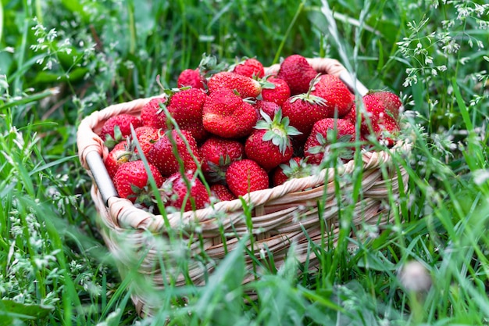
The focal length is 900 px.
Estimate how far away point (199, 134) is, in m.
0.616
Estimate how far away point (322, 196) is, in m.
0.547
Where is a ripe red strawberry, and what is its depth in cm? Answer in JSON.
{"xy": [271, 141], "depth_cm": 57.8}
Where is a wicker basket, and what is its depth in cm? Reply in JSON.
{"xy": [230, 217], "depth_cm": 52.9}
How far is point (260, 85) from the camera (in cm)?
62.5
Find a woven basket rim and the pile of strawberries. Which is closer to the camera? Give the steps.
Woven basket rim: at (201, 215), depth: about 52.1 cm
Pile of strawberries: at (238, 132), depth: about 59.1 cm
Compare the depths: 52.1 < 59.1
Closer: woven basket rim
